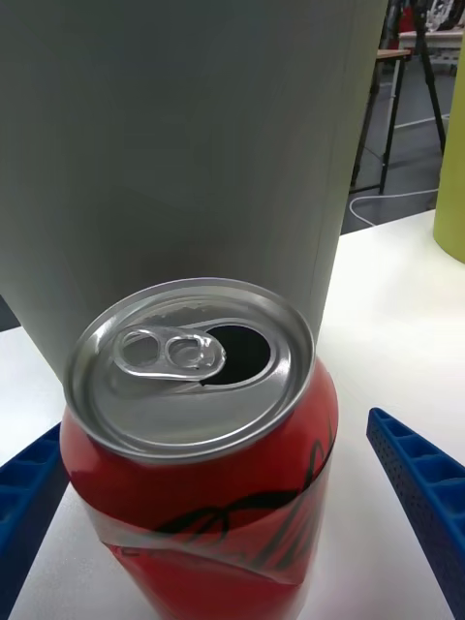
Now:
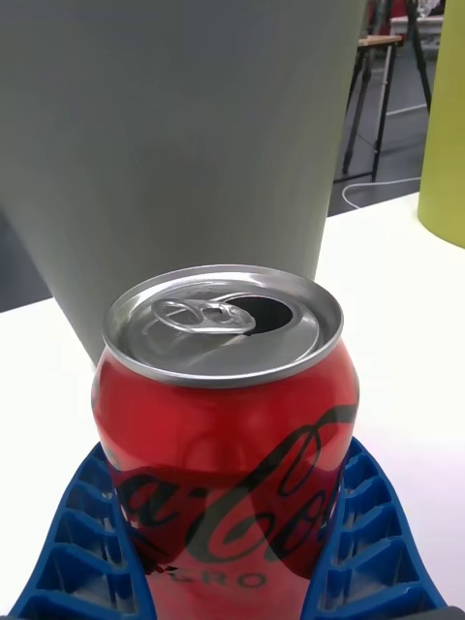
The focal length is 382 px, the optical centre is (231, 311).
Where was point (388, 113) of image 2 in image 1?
[396, 126]
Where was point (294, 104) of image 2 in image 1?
[302, 117]
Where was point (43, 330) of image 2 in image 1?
[27, 357]
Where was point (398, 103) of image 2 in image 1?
[406, 116]
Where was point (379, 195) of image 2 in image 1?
[386, 208]
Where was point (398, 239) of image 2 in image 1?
[412, 261]
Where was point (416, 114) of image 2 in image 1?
[424, 128]
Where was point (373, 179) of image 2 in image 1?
[381, 192]
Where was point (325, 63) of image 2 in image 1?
[341, 69]
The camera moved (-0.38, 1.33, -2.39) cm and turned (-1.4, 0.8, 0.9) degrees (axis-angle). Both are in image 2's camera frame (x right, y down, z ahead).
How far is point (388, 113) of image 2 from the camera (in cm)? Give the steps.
In image 1: (396, 126)
Lens distortion: small
Corrected for the turn = (396, 126) rotated by (1.4, -0.8, -0.9) degrees = (389, 113)
Parallax in x = 389 − 388 = 1 px, too small to triangulate
Depth ≈ 333.7 cm
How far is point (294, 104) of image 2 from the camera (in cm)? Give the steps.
In image 1: (302, 117)
Lens distortion: small
Corrected for the turn = (302, 117) rotated by (1.4, -0.8, -0.9) degrees = (294, 105)
Parallax in y = 105 − 104 = 1 px, too small to triangulate
Depth ≈ 13.4 cm
